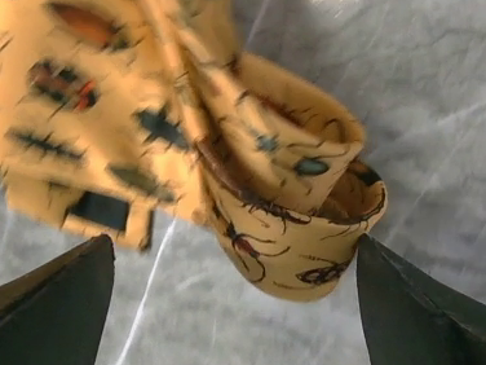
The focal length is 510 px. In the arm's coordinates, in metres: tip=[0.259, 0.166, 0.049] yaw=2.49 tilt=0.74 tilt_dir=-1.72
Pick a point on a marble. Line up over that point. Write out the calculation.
Marble: at (475, 14)
Spot straight below the gripper: (232, 251)
Gap right in the picture ≈ 0.059 m
Gap up in the picture ≈ 0.066 m
Picture right, in the arm's axes = (cos(yaw), sin(yaw)) = (cos(2.49), sin(2.49)) = (-0.795, 0.606)
Picture up, in the arm's axes = (-sin(yaw), cos(yaw)) = (-0.606, -0.795)
Move = gap right · picture right + gap up · picture up = 0.059 · (-0.795, 0.606) + 0.066 · (-0.606, -0.795) = (-0.087, -0.017) m
Goal = tip + move = (0.259, 0.166) + (-0.087, -0.017) = (0.172, 0.149) m
Distance to move = √((-0.087)² + (-0.017)²) = 0.089 m
Lined up already (within 0.02 m)? 0.089 ≥ 0.02, so no
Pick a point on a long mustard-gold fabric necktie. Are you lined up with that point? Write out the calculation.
Long mustard-gold fabric necktie: at (87, 67)
Spot straight below the gripper: (232, 251)
Gap right in the picture ≈ -0.054 m
Gap up in the picture ≈ 0.052 m
Picture right, in the arm's axes = (cos(yaw), sin(yaw)) = (cos(2.49), sin(2.49)) = (-0.795, 0.606)
Picture up, in the arm's axes = (-sin(yaw), cos(yaw)) = (-0.606, -0.795)
Move = gap right · picture right + gap up · picture up = -0.054 · (-0.795, 0.606) + 0.052 · (-0.606, -0.795) = (0.011, -0.074) m
Goal = tip + move = (0.259, 0.166) + (0.011, -0.074) = (0.270, 0.092) m
Distance to move = √(0.011² + (-0.074)²) = 0.075 m
Lined up (within 0.02 m)? 0.075 ≥ 0.02, so no
